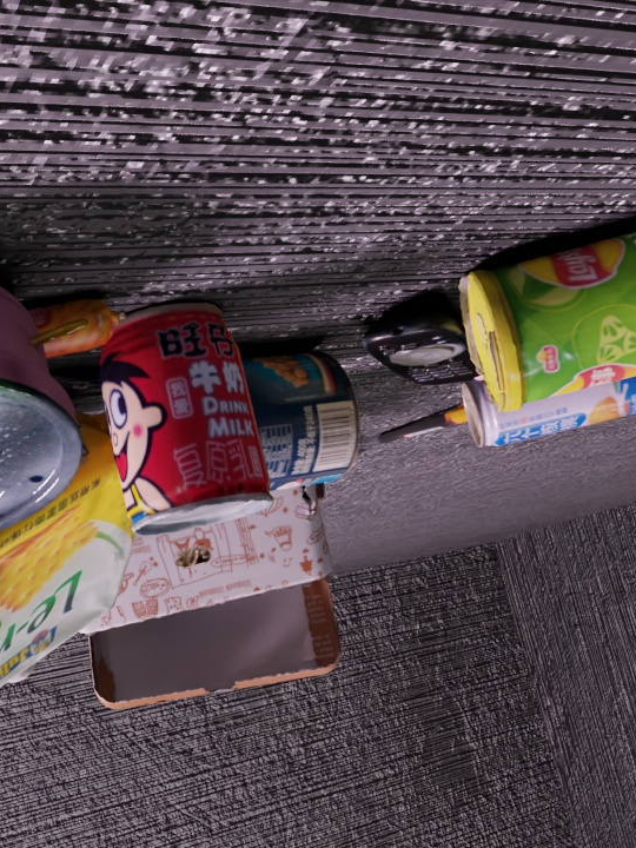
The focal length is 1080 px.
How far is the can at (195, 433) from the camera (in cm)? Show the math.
Endpoints: (154, 307), (205, 525)
True span ≈ 10.3 cm
Apparent span = √((205 − 154)² + (525 − 307)²) = 224 px
Depth = focal length × true span ÷ apparent span = 1080 × 10.3 ÷ 224 = 49.7 cm
